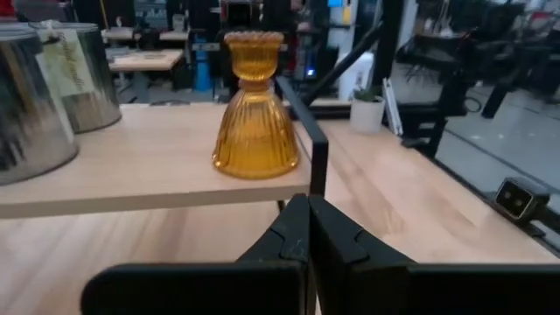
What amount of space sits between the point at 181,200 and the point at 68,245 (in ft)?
0.84

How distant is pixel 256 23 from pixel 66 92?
1.174 feet

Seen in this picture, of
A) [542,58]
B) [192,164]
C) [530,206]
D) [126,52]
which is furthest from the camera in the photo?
[126,52]

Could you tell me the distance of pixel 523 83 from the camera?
0.61m

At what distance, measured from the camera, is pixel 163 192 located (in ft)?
0.59

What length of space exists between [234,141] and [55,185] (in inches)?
4.79

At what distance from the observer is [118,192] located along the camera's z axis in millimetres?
179

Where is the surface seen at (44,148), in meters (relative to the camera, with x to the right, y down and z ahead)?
(-0.166, -0.008, 0.195)

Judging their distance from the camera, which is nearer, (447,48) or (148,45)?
(447,48)

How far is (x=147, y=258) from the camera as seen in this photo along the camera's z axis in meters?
0.32

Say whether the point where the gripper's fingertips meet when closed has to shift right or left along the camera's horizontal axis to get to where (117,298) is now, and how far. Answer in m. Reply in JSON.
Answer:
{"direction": "left", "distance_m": 0.031}

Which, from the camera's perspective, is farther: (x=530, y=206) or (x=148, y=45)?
(x=148, y=45)

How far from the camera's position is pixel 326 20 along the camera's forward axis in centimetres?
361.8

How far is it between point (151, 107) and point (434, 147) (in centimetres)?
80.0

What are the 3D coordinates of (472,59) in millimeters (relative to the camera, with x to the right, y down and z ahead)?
(481, -255, 707)

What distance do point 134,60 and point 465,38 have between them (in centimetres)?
235.3

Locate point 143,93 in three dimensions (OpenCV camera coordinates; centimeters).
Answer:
(-126.0, -61.0, 256.5)

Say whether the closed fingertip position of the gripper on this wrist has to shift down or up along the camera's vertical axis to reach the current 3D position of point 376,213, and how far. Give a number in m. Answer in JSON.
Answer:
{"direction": "down", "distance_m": 0.058}

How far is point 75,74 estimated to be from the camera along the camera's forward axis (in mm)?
240

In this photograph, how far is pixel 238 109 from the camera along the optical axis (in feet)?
0.64

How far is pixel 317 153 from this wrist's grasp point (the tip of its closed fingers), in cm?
7.2

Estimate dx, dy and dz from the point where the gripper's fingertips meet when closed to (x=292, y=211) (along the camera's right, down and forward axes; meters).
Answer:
(-0.007, -0.003, -0.023)

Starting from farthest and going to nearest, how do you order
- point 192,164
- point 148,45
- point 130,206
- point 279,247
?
point 148,45 → point 192,164 → point 130,206 → point 279,247

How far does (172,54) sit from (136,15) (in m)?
1.18

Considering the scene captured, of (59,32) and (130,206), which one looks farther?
(59,32)

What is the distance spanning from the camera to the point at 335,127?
0.72 metres

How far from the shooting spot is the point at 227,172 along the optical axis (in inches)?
7.88
